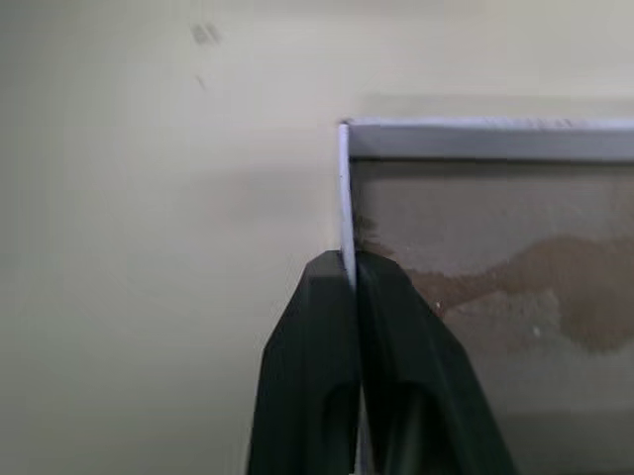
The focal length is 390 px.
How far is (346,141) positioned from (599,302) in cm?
8.4

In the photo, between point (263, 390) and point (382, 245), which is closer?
point (263, 390)

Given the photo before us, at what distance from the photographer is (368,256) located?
8.6cm

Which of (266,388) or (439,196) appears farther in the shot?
(439,196)

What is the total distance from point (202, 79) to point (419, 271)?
87 mm

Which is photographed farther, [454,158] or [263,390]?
[454,158]

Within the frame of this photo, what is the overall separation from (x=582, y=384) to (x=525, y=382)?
0.055ft

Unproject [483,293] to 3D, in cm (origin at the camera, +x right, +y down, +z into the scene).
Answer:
(4.6, 1.5, 10.5)

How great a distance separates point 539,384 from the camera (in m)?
0.10

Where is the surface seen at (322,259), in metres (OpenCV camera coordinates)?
(0.002, 0.005, 0.086)

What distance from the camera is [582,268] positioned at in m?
0.11

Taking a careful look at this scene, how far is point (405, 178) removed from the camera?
0.354ft

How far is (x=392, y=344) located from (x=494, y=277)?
0.187ft

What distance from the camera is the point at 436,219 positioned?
109 millimetres

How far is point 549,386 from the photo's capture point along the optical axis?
0.10 m

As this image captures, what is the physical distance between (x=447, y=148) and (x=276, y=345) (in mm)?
71

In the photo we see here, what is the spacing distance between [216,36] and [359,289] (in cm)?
9.8

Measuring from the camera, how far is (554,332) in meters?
0.10

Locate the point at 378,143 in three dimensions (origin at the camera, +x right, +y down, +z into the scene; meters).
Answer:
(0.017, -0.024, 0.102)

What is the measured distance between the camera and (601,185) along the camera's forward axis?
113 mm

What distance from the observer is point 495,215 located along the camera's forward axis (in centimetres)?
10.9
